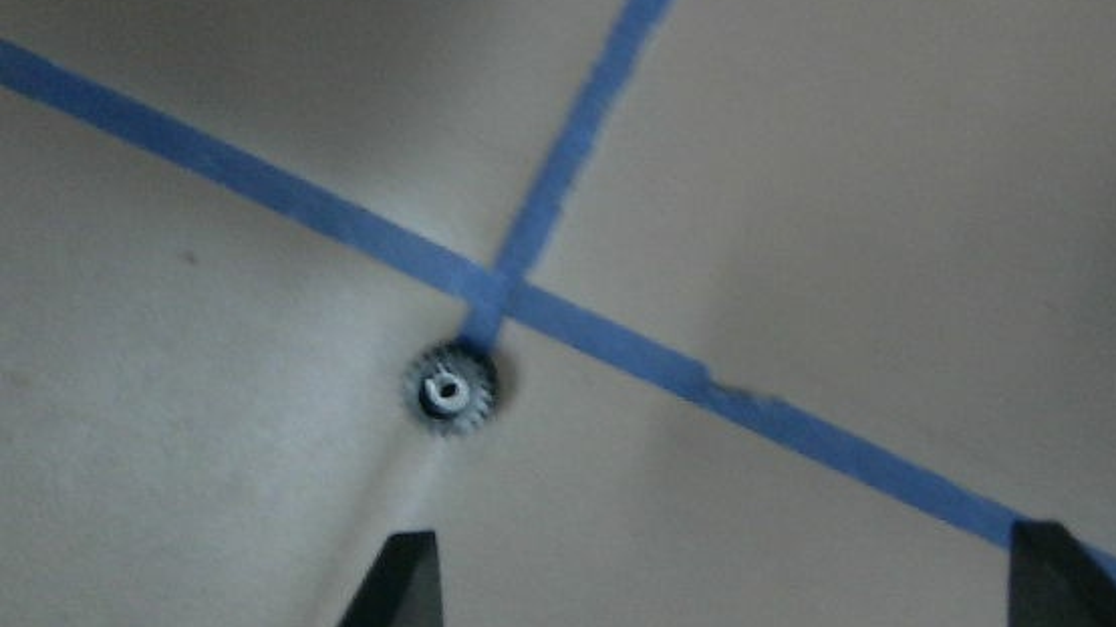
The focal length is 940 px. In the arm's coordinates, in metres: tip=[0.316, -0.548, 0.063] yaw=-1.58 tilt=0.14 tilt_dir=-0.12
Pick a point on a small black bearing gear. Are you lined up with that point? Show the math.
Small black bearing gear: at (454, 373)
Where the gripper would land: (694, 454)
Error right in the picture ≈ -0.058 m
Error up in the picture ≈ 0.021 m
Picture right, in the arm's axes = (cos(yaw), sin(yaw)) = (cos(-1.58), sin(-1.58)) = (-0.009, -1.000)
Picture up, in the arm's axes = (-sin(yaw), cos(yaw)) = (1.000, -0.009)
Move = error right · picture right + error up · picture up = -0.058 · (-0.009, -1.000) + 0.021 · (1.000, -0.009) = (0.022, 0.058) m
New position = tip + move = (0.316, -0.548) + (0.022, 0.058) = (0.338, -0.490) m
Distance to move = √(0.022² + 0.058²) = 0.062 m
Lined up (within 0.02 m)? 0.062 ≥ 0.02, so no
